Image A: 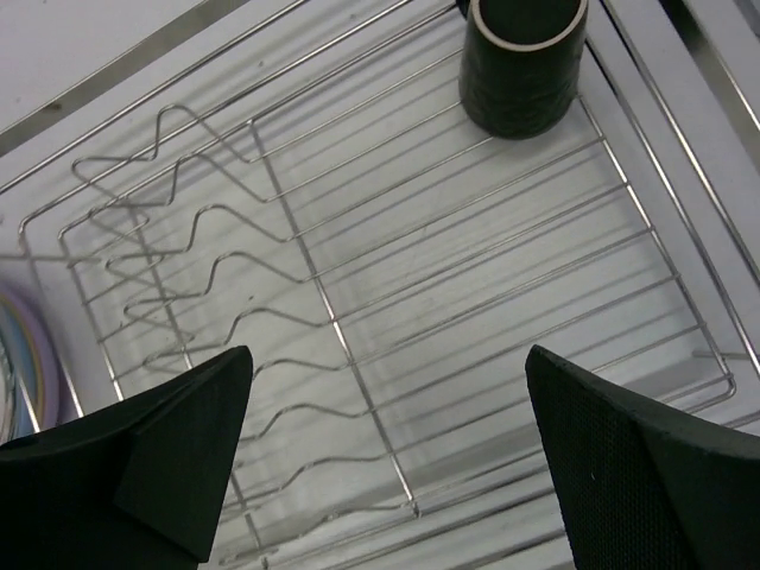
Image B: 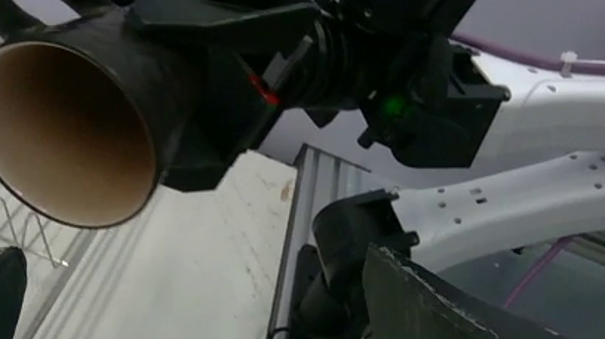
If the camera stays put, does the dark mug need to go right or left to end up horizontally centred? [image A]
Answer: left
